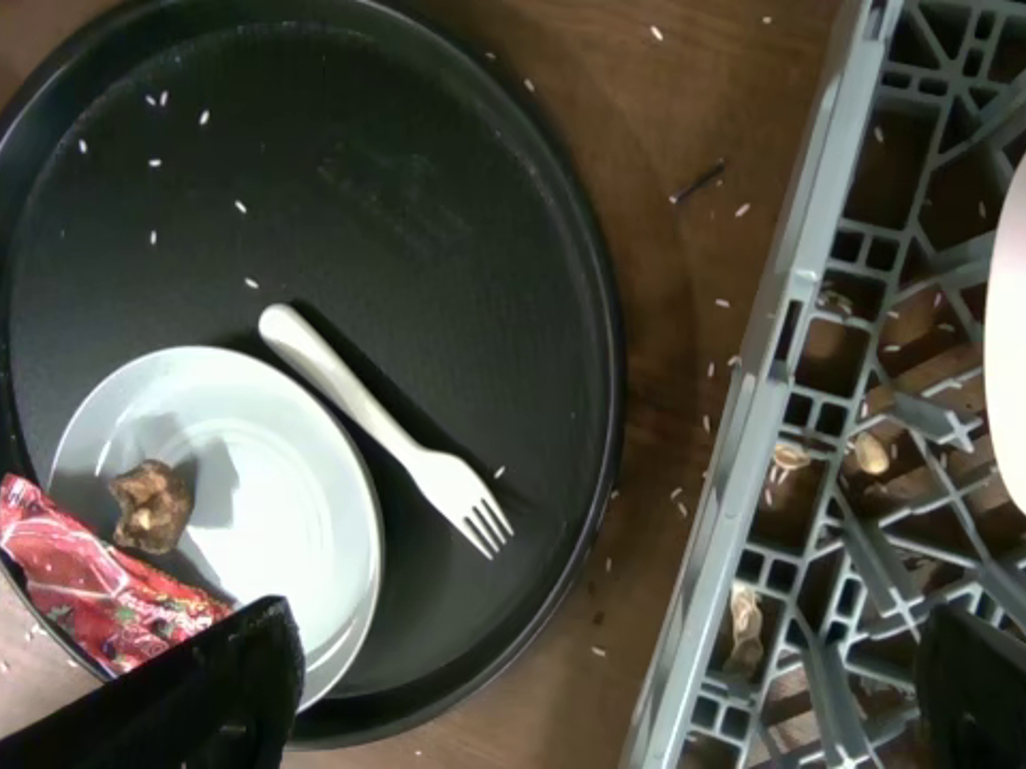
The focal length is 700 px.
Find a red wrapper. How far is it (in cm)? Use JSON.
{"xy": [122, 607], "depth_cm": 34.7}
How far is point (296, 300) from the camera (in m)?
0.336
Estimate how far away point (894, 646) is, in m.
0.283
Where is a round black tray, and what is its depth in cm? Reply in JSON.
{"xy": [413, 227], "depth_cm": 32.1}
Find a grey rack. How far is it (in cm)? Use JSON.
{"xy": [954, 75], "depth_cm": 25.7}
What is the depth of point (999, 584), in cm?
25.6
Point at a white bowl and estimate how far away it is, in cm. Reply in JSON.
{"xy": [199, 409], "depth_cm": 34.7}
